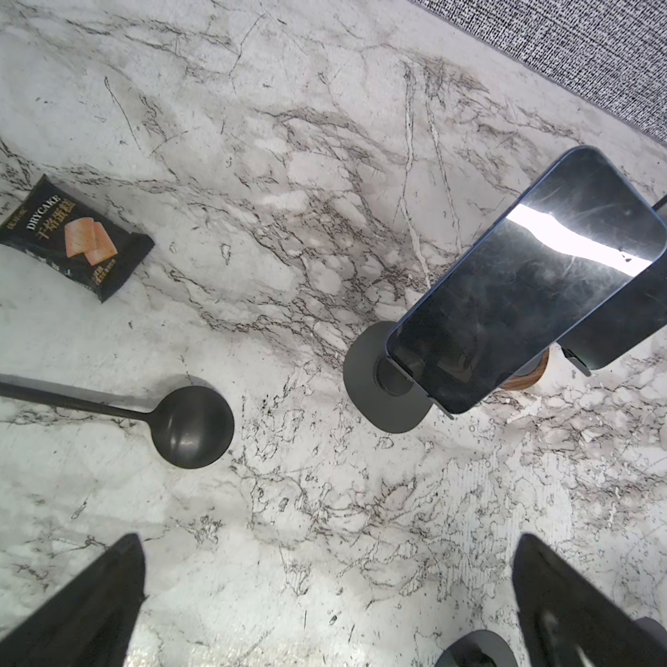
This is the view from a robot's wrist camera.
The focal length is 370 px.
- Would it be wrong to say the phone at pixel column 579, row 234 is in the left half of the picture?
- yes
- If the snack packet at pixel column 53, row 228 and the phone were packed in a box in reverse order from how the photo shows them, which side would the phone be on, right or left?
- left
